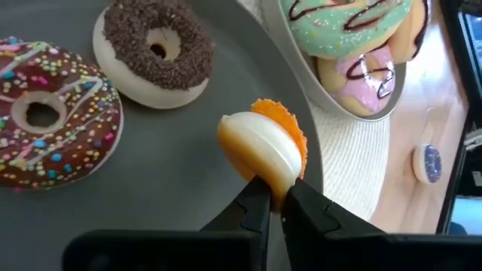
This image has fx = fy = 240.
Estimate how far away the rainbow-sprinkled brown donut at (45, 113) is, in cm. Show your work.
Physical size ≈ 4.6 cm
Opposite edges: (61, 48), (61, 184)
Size in the image = 184 - 48 = 136 px
Depth = focal length · physical size / size in the image = 240 · 4.6 / 136 = 8.1 cm
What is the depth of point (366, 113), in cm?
19.2
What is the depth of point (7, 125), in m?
0.073
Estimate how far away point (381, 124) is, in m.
0.268
